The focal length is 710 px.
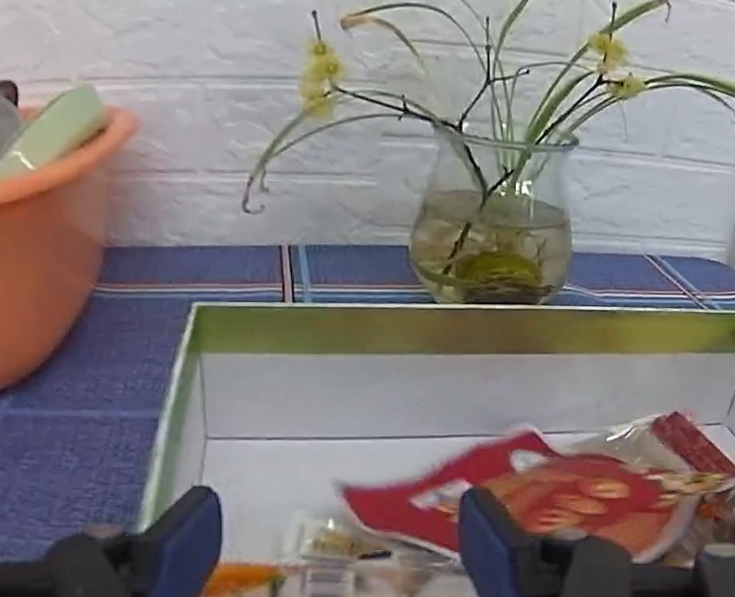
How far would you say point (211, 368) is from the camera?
0.301m

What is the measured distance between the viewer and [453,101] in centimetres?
54.1

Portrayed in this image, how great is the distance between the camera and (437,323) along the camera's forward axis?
306mm

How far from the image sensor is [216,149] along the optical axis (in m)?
0.537

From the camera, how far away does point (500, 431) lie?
331mm

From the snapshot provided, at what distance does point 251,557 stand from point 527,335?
153 millimetres

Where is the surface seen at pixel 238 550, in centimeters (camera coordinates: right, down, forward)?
(-4.9, 9.5, 25.6)

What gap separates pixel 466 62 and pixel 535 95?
0.290ft

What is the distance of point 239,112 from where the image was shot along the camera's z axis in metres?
0.528

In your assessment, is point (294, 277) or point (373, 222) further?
point (373, 222)

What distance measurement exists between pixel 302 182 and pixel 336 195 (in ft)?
0.095

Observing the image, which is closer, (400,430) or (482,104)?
(400,430)

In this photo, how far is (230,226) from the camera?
22.19 inches

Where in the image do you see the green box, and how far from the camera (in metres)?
[468, 320], 0.307 metres

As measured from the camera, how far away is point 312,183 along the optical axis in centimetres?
55.8

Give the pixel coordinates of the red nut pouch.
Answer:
[535, 502]

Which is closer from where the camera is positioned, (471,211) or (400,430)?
(400,430)

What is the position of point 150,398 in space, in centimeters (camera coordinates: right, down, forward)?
(-11.1, 5.1, 35.2)

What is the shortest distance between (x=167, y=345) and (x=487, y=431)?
0.193 m
